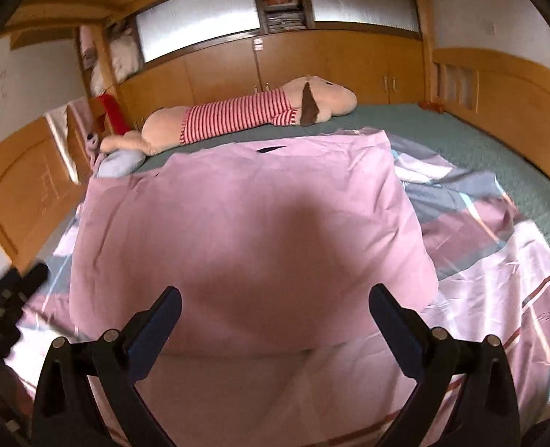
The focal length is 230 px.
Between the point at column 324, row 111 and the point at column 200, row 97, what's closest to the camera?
The point at column 324, row 111
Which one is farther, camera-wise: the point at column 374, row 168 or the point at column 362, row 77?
The point at column 362, row 77
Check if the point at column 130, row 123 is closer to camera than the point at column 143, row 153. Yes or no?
No
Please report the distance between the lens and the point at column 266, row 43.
901 millimeters
